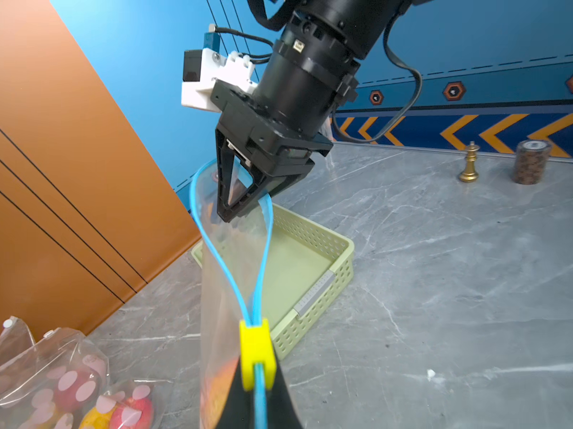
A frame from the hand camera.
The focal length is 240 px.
The straight-line distance between the roll at column 530, row 162 and the surface at column 515, row 339 is 30.6 centimetres.
The yellow slider at column 256, row 351 sits 8.2 centimetres from the camera.
Between the surface at column 51, row 266 and the surface at column 391, row 375, the one that lies farther from the camera is the surface at column 51, row 266.
Relative to the camera, the surface at column 143, row 320 sits at a depth of 53.0 centimetres.
